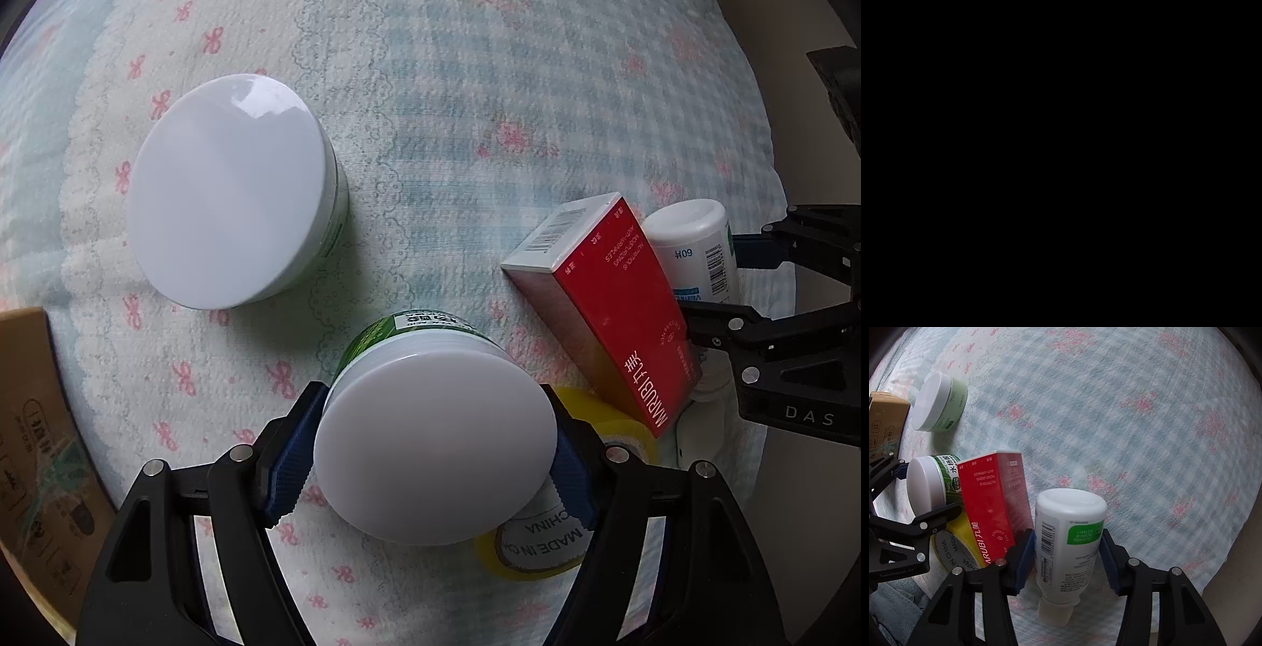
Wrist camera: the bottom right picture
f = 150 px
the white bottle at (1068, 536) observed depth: 3.2 inches
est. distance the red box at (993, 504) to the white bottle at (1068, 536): 1.9 inches
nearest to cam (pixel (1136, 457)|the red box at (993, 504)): the red box at (993, 504)
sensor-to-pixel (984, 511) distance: 3.4 inches
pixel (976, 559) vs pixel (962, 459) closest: pixel (976, 559)
